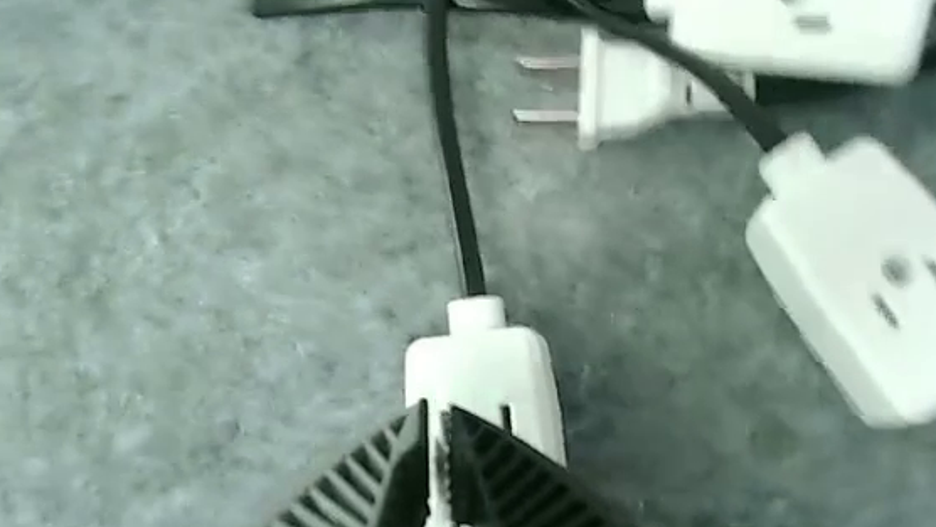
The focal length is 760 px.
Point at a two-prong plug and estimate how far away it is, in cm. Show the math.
Location: (632, 91)
Edge pixels: (600, 34), (626, 137)
Apparent span = √((626 - 600)² + (137 - 34)²) = 106 px
Real span ≈ 2.8 cm
Distance = focal length · real span / apparent span = 760 · 2.8 / 106 = 20.1 cm
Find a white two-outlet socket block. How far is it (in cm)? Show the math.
Location: (834, 5)
Edge pixels: (647, 7), (931, 7)
Apparent span = 931 - 647 = 284 px
Real span ≈ 6.0 cm
Distance = focal length · real span / apparent span = 760 · 6.0 / 284 = 16.1 cm
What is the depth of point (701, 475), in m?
0.168
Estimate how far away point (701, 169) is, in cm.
18.9
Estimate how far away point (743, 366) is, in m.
0.173
